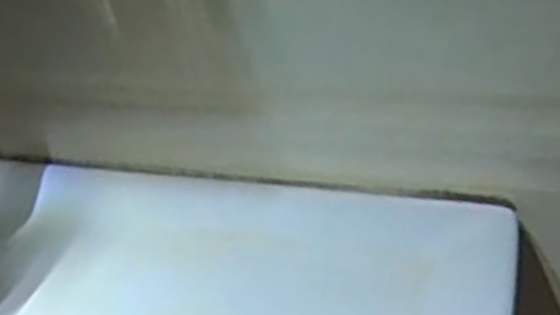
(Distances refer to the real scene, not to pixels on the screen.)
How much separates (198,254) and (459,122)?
0.159 meters

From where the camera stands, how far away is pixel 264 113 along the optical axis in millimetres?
504

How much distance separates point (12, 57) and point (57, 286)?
0.150 m

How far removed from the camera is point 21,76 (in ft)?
1.758

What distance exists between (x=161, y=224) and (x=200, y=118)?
6.7 cm

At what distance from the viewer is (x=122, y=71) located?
1.710 feet

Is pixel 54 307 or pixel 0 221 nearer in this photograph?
pixel 54 307

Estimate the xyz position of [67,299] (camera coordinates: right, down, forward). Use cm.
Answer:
(-11.4, 7.6, 46.5)

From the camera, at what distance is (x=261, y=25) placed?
1.637ft

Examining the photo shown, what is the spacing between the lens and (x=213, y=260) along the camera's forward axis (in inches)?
19.21

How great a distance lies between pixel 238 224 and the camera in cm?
50.3

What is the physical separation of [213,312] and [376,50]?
16.7 centimetres

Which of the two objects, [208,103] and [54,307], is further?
[208,103]

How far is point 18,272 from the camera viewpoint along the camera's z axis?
1.592 feet

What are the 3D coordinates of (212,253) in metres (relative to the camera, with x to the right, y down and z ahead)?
(-0.038, 0.053, 0.492)

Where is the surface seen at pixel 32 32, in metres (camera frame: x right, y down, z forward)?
(-0.150, -0.076, 0.518)

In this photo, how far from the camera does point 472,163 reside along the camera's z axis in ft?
1.565

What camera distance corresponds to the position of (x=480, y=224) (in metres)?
0.475

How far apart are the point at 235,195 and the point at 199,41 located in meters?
0.093

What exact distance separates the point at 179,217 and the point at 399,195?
0.419ft

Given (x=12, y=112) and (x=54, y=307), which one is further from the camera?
(x=12, y=112)
